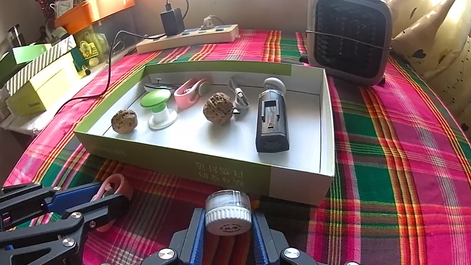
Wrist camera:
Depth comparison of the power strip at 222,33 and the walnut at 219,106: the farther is the power strip.
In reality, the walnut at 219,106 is 1.1 inches wide.
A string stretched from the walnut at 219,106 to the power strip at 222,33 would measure 11.6 inches.
